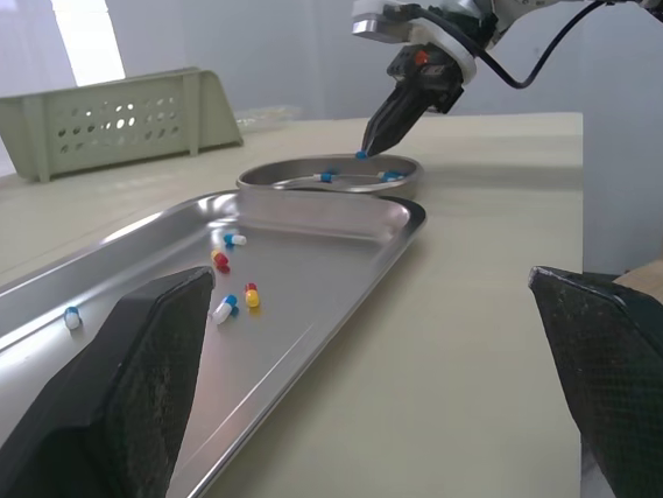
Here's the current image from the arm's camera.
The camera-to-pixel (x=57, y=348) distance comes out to 24.9 centimeters.
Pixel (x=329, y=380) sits 19.8 centimeters from the camera.
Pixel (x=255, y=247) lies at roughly 34.2 centimeters from the camera.
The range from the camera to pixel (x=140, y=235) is 34.9 centimeters.
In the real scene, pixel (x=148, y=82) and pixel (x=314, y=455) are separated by 60.0 centimeters, point to point.
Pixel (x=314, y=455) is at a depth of 16.3 centimeters.
